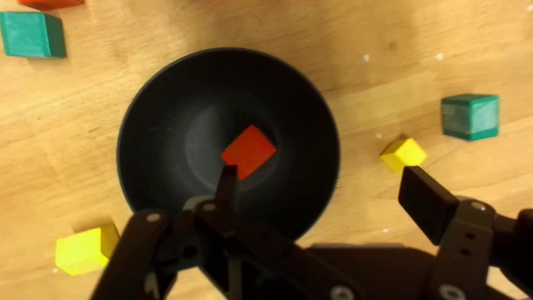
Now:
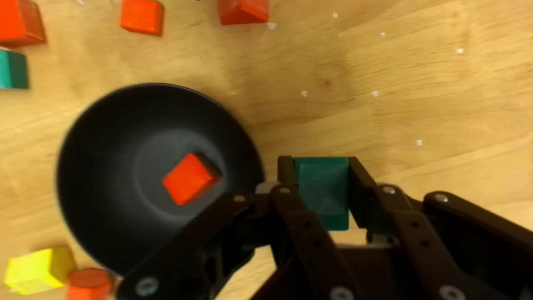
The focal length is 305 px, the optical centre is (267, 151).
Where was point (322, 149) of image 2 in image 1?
[382, 117]
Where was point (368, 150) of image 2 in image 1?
[427, 117]
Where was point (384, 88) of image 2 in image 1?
[449, 51]
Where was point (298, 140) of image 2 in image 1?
[358, 108]
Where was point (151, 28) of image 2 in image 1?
out of view
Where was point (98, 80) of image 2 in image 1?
[143, 46]
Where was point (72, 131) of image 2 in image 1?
[135, 102]
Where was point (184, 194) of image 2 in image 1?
[245, 169]
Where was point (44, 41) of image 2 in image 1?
[82, 2]
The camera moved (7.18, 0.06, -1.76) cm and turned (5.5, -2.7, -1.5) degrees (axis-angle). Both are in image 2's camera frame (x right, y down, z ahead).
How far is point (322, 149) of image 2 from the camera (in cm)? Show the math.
Same point in image 1: (382, 117)
Lens distortion: small
Without the rotation = (382, 117) rotated by (-5.5, 2.7, 1.5) degrees = (399, 149)
Parallax in x = 399 − 322 = 77 px
Pixels from centre = 399 − 267 = 132 px
Depth = (focal length × move right − pixels from centre × move ahead) ÷ parallax = (305 × 7.18 − 132 × (-1.76)) ÷ 77 = (2189.9 − (-232.32)) ÷ 77 = 2422.22 ÷ 77 = 31.5 cm
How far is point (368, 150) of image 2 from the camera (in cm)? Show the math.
Same point in image 1: (427, 117)
Lens distortion: small
Without the rotation = (427, 117) rotated by (-5.5, 2.7, 1.5) degrees = (445, 150)
Parallax in x = 445 − 368 = 77 px
Pixels from centre = 445 − 267 = 178 px
Depth = (focal length × move right − pixels from centre × move ahead) ÷ parallax = (305 × 7.18 − 178 × (-1.76)) ÷ 77 = (2189.9 − (-313.28)) ÷ 77 = 2503.18 ÷ 77 = 32.5 cm
